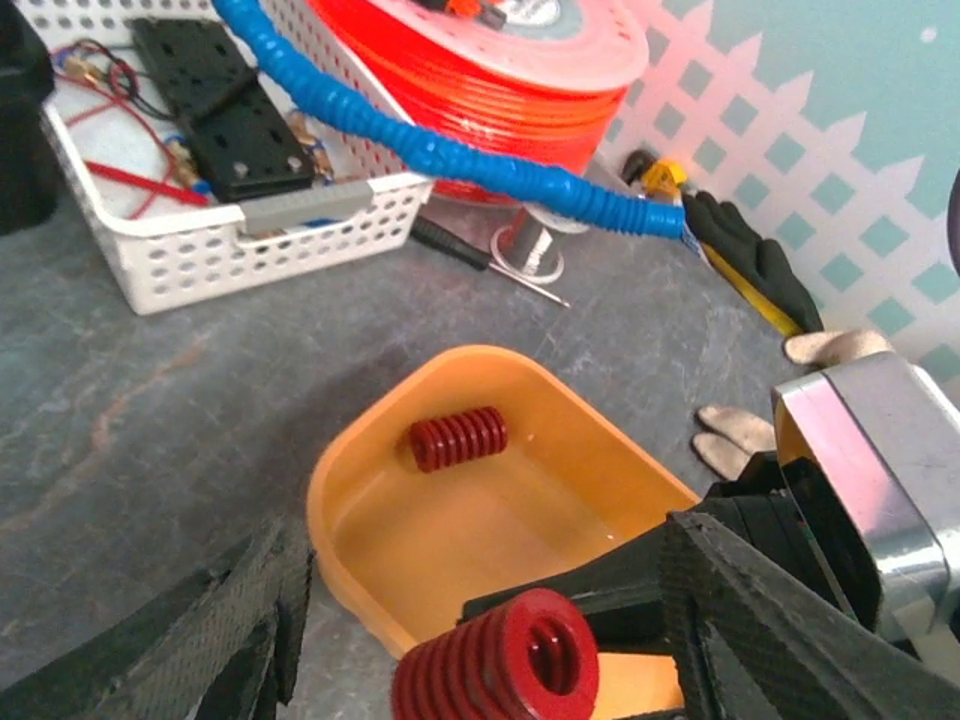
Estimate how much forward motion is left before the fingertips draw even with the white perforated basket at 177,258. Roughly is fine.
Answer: Looks like 24 cm.
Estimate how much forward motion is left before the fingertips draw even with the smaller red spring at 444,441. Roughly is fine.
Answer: Looks like 21 cm.
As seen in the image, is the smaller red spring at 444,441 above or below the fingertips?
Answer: The smaller red spring at 444,441 appears above the fingertips in the image.
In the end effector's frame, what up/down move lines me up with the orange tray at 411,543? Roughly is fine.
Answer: You'd move 16 cm down.
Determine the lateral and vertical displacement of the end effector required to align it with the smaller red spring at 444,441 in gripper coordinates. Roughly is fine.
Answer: Move 3 cm left and 11 cm down.
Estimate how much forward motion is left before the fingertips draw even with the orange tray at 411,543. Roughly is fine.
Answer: Looks like 18 cm.
